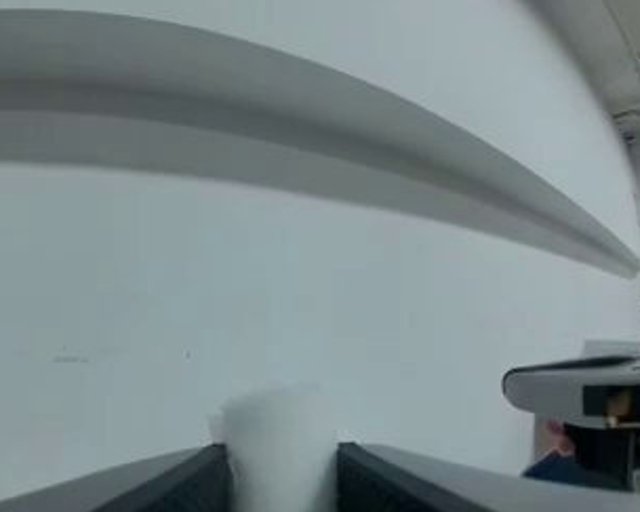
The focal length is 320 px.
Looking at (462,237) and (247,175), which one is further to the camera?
(462,237)

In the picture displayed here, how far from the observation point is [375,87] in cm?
51.2

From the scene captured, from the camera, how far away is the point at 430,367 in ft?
2.305

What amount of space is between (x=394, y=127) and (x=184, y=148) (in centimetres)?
41.1

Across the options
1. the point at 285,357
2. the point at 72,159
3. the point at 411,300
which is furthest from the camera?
the point at 411,300

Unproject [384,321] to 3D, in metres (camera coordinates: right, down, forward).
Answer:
(0.133, 0.131, 0.641)

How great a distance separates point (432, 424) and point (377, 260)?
41.9cm

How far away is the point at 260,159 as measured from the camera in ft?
1.788

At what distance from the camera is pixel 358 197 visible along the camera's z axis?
0.652m

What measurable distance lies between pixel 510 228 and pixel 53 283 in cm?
120.0

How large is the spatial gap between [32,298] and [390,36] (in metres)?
0.747

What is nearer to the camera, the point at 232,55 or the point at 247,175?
the point at 232,55

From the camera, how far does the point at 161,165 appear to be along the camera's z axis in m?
0.449

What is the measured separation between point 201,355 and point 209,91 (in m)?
0.430

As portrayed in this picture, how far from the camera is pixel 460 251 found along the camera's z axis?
0.820 metres

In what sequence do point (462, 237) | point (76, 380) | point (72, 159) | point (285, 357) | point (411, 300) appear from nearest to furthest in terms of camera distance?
point (76, 380) → point (72, 159) → point (285, 357) → point (411, 300) → point (462, 237)

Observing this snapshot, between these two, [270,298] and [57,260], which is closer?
[57,260]

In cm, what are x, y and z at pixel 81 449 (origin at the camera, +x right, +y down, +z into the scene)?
(-32.8, 26.8, 31.6)

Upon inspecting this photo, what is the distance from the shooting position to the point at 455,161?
2.580ft

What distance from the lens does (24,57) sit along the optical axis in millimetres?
303

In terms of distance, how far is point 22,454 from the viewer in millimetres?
268

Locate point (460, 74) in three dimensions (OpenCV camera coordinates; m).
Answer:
(0.329, -0.418, 0.684)

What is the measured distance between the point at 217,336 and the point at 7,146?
43.6 cm
